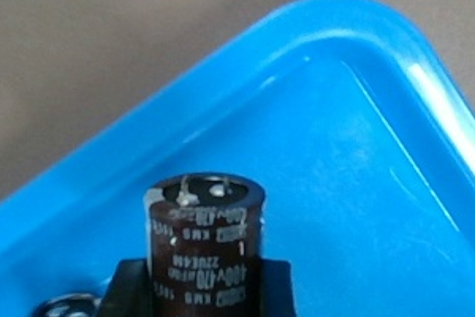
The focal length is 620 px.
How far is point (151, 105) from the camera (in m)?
0.196
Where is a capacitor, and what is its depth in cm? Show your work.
Location: (206, 217)
Endpoints: (152, 280), (258, 280)
Apparent size = 258 - 152 = 106 px
Actual size ≈ 2.6 cm
Depth = focal length × actual size / apparent size = 620 × 2.6 / 106 = 15.2 cm
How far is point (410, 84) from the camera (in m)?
0.193
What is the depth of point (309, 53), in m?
0.207
